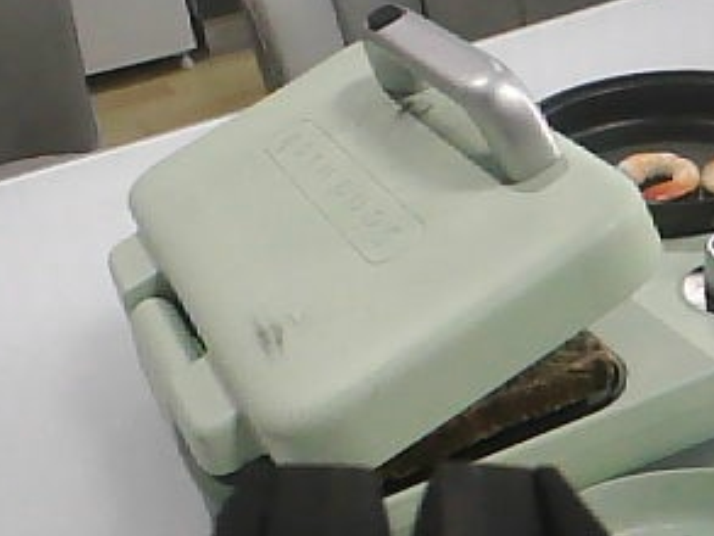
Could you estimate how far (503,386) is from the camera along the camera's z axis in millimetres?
434

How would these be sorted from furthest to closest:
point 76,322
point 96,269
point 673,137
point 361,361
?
point 96,269, point 76,322, point 673,137, point 361,361

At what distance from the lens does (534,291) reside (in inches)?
16.12

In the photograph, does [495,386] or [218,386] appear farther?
[218,386]

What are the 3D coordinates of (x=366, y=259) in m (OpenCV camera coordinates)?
(0.004, -0.003, 0.452)

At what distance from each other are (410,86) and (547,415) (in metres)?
0.17

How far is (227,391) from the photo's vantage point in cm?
44.0

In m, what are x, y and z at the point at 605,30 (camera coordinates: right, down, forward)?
(0.204, -0.195, 0.972)

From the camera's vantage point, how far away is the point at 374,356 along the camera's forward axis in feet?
1.34

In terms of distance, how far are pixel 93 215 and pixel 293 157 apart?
12.26 inches

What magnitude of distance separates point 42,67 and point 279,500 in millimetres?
1646

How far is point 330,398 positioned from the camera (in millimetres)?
403

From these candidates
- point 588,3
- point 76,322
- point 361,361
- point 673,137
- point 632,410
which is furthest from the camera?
point 588,3

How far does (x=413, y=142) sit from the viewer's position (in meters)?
0.50

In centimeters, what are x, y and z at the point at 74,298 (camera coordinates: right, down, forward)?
(-16.6, 1.8, 71.3)

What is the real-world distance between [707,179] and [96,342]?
13.32 inches

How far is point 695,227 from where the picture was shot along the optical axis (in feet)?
1.76

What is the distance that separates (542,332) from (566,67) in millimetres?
539

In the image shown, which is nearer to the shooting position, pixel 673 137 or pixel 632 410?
pixel 632 410

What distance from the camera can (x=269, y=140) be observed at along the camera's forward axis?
1.836 feet

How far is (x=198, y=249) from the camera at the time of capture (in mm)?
513

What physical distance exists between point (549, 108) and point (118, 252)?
24.7 centimetres
